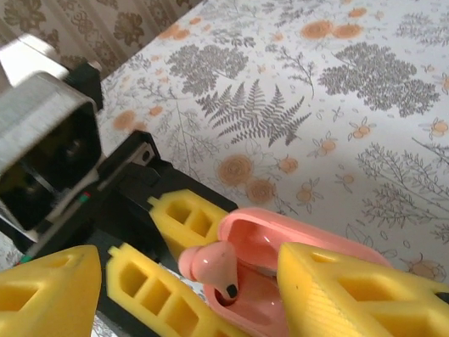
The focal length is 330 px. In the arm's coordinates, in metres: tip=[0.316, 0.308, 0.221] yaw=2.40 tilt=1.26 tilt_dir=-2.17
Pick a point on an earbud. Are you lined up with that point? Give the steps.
Earbud: at (210, 264)
Spot straight below the gripper: (222, 292)
Offset right in the picture ≈ -0.003 m
Offset up in the picture ≈ 0.007 m
Picture right, in the arm's axes = (cos(yaw), sin(yaw)) = (cos(2.40), sin(2.40)) = (-0.737, 0.675)
Picture up, in the arm's axes = (-sin(yaw), cos(yaw)) = (-0.675, -0.737)
Move = offset right × picture right + offset up × picture up = -0.003 × (-0.737, 0.675) + 0.007 × (-0.675, -0.737) = (-0.003, -0.007) m
Goal = tip + move = (0.316, 0.308) + (-0.003, -0.007) = (0.313, 0.301) m
Length of the move = √((-0.003)² + (-0.007)²) = 0.008 m
Lined up (within 0.02 m)? 0.008 < 0.02, so yes
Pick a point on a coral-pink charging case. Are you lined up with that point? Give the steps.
Coral-pink charging case: at (256, 231)
Spot straight below the gripper: (222, 292)
Offset right in the picture ≈ 0.015 m
Offset up in the picture ≈ 0.018 m
Picture right, in the arm's axes = (cos(yaw), sin(yaw)) = (cos(2.40), sin(2.40)) = (-0.737, 0.675)
Picture up, in the arm's axes = (-sin(yaw), cos(yaw)) = (-0.675, -0.737)
Move = offset right × picture right + offset up × picture up = 0.015 × (-0.737, 0.675) + 0.018 × (-0.675, -0.737) = (-0.023, -0.003) m
Goal = tip + move = (0.316, 0.308) + (-0.023, -0.003) = (0.293, 0.305) m
Length of the move = √((-0.023)² + (-0.003)²) = 0.023 m
Lined up (within 0.02 m)? 0.023 ≥ 0.02, so no
